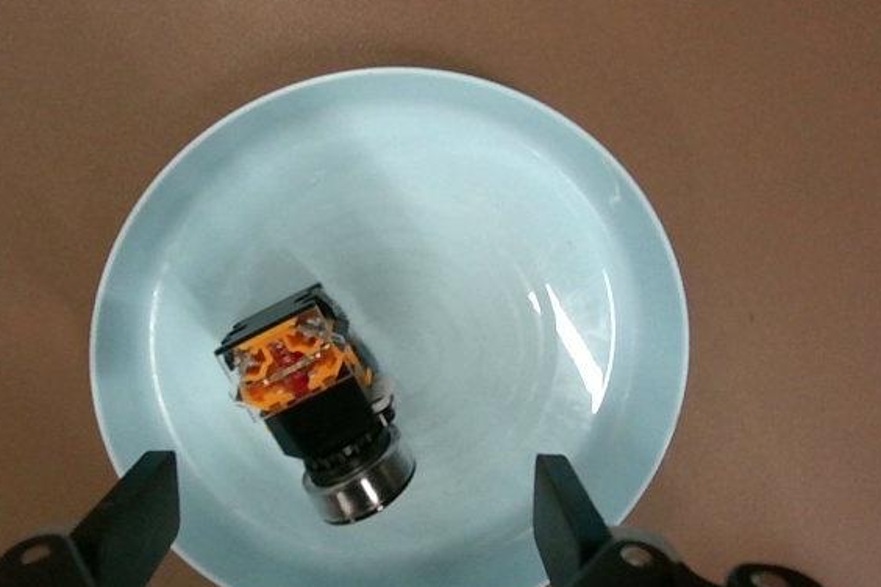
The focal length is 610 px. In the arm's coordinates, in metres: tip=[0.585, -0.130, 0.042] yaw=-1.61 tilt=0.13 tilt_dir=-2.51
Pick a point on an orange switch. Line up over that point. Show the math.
Orange switch: pixel (313, 400)
Where the gripper would land: (354, 457)
Error right in the image ~ -0.012 m
Error up in the image ~ 0.018 m
Image right, in the arm's axes = (cos(yaw), sin(yaw)) = (cos(-1.61), sin(-1.61)) = (-0.039, -0.999)
Image up, in the arm's axes = (-sin(yaw), cos(yaw)) = (0.999, -0.039)
Move = error right * image right + error up * image up = -0.012 * (-0.039, -0.999) + 0.018 * (0.999, -0.039) = (0.018, 0.011) m
Target = tip + move = (0.585, -0.130) + (0.018, 0.011) = (0.603, -0.119) m
Distance to move = sqrt(0.018**2 + 0.011**2) = 0.021 m
Lined up to begin with (within 0.02 m)? 0.021 >= 0.02, so no
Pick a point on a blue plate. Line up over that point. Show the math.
Blue plate: pixel (406, 156)
Where the gripper would land: (354, 457)
Error right in the image ~ 0.019 m
Error up in the image ~ 0.087 m
Image right, in the arm's axes = (cos(yaw), sin(yaw)) = (cos(-1.61), sin(-1.61)) = (-0.039, -0.999)
Image up, in the arm's axes = (-sin(yaw), cos(yaw)) = (0.999, -0.039)
Move = error right * image right + error up * image up = 0.019 * (-0.039, -0.999) + 0.087 * (0.999, -0.039) = (0.086, -0.022) m
Target = tip + move = (0.585, -0.130) + (0.086, -0.022) = (0.671, -0.152) m
Distance to move = sqrt(0.086**2 + (-0.022)**2) = 0.089 m
Lined up to begin with (within 0.02 m)? 0.089 >= 0.02, so no
